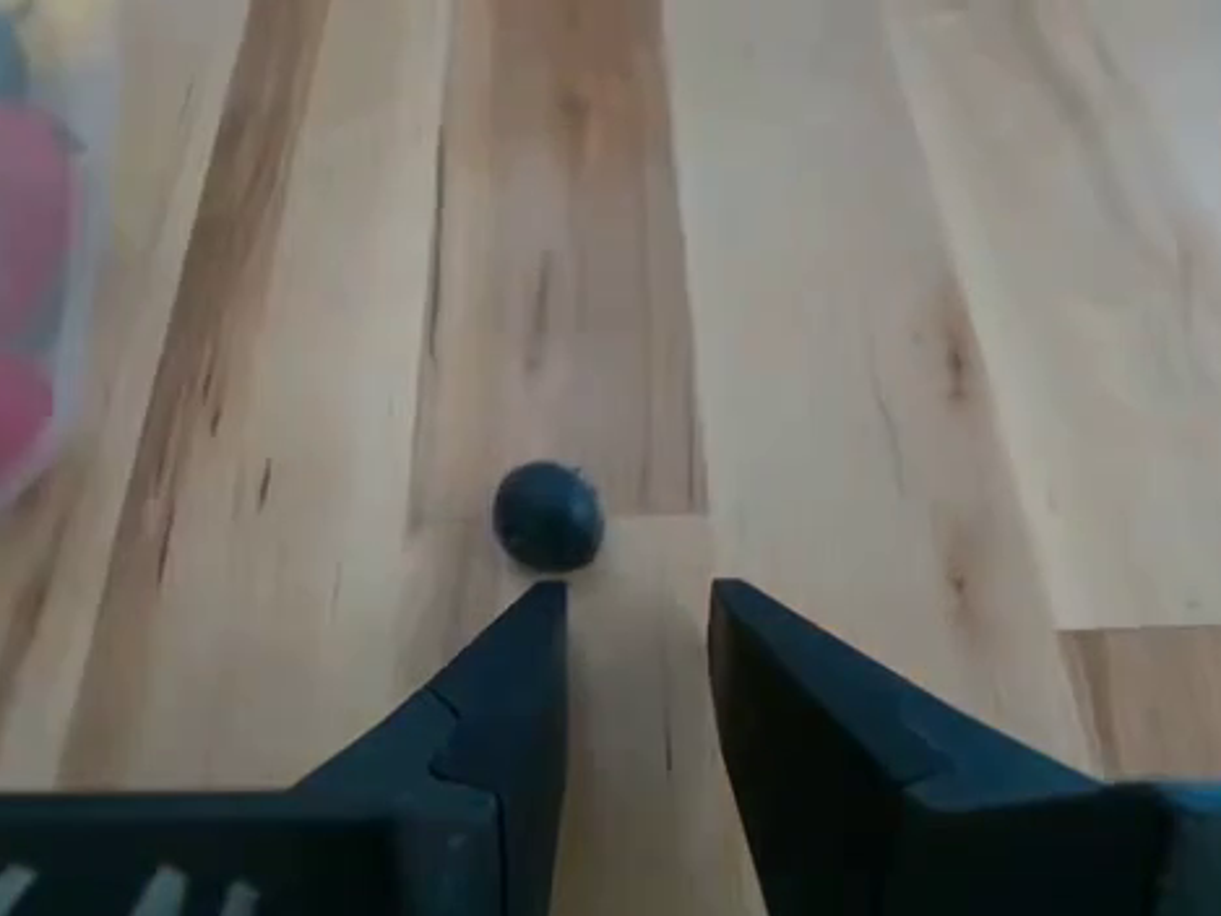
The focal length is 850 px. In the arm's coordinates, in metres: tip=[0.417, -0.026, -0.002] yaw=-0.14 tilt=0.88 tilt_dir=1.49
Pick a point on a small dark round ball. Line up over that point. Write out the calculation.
Small dark round ball: pixel (548, 516)
Going straight down, the gripper lands at: (648, 644)
Offset right in the picture: about -0.013 m
Offset up in the picture: about 0.015 m
Picture right, in the arm's axes = (cos(yaw), sin(yaw)) = (cos(-0.14), sin(-0.14)) = (0.990, -0.140)
Picture up, in the arm's axes = (-sin(yaw), cos(yaw)) = (0.140, 0.990)
Move = offset right * picture right + offset up * picture up = -0.013 * (0.990, -0.140) + 0.015 * (0.140, 0.990) = (-0.011, 0.017) m
Target = tip + move = (0.417, -0.026) + (-0.011, 0.017) = (0.406, -0.009) m
Length of the move = sqrt((-0.011)^2 + 0.017^2) = 0.02025 m
Already lined up (within 0.02 m)? 0.02025 >= 0.02, so no
